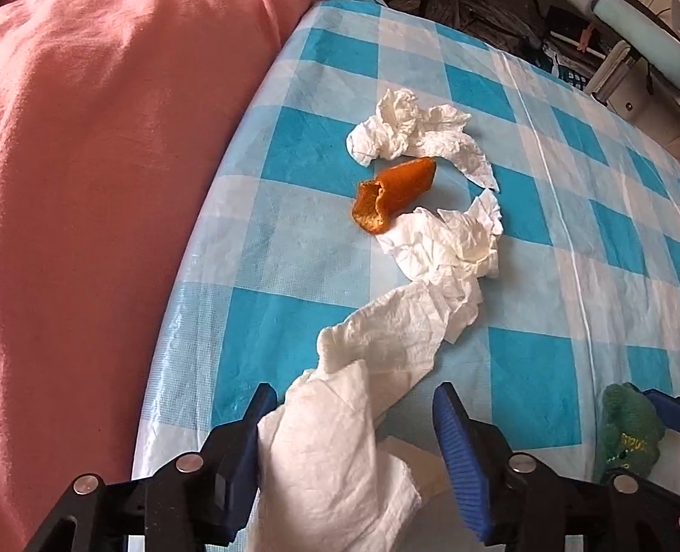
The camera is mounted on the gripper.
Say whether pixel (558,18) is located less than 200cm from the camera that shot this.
Yes.
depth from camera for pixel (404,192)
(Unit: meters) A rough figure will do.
0.16
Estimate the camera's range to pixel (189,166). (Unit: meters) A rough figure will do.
0.16
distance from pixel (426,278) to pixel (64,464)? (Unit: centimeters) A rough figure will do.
16
